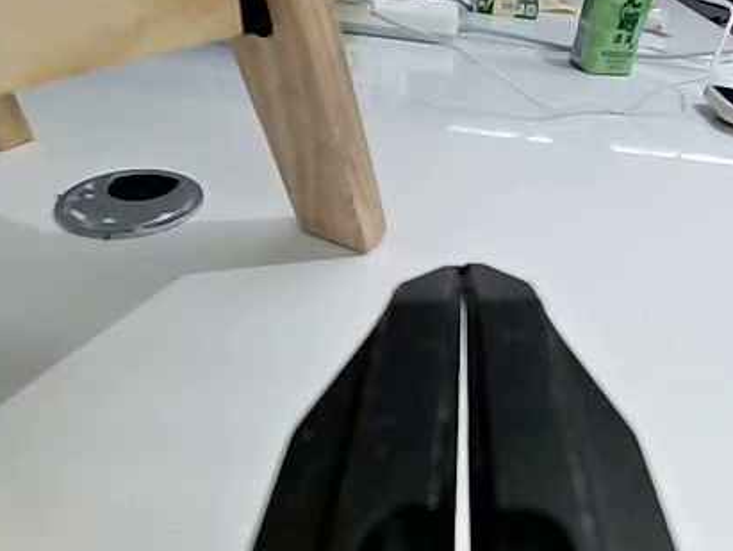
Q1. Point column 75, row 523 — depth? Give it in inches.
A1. Roughly 5.7 inches.

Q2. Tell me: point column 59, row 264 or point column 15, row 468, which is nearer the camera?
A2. Point column 15, row 468.

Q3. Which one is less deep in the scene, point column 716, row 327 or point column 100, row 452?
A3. Point column 100, row 452.

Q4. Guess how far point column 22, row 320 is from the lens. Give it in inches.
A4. Roughly 8.0 inches.

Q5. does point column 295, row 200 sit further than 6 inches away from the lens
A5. Yes.

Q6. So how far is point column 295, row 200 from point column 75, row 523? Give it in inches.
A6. Roughly 5.5 inches.

